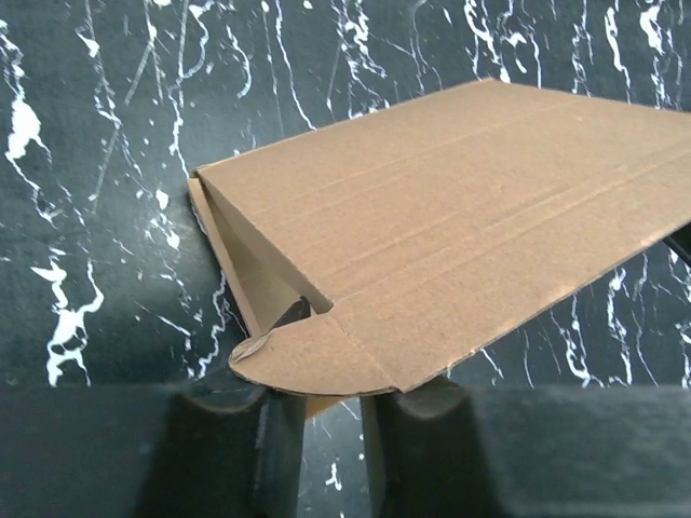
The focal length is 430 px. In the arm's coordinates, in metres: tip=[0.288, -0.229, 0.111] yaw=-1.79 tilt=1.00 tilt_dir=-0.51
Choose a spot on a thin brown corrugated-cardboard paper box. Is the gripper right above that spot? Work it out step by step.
Thin brown corrugated-cardboard paper box: pixel (433, 220)
Going straight down, the gripper lands at: (332, 315)
Offset right in the picture ≈ 0.021 m
Offset up in the picture ≈ 0.030 m
Picture right, in the arm's axes = (cos(yaw), sin(yaw)) = (cos(-1.79), sin(-1.79)) = (-0.217, -0.976)
Picture up, in the arm's axes = (-sin(yaw), cos(yaw)) = (0.976, -0.217)
Move = offset right × picture right + offset up × picture up = 0.021 × (-0.217, -0.976) + 0.030 × (0.976, -0.217) = (0.025, -0.027) m
Target = tip + move = (0.288, -0.229) + (0.025, -0.027) = (0.313, -0.256) m
Distance to move = √(0.025² + (-0.027)²) = 0.037 m
Lined up (within 0.02 m)? 0.037 ≥ 0.02, so no
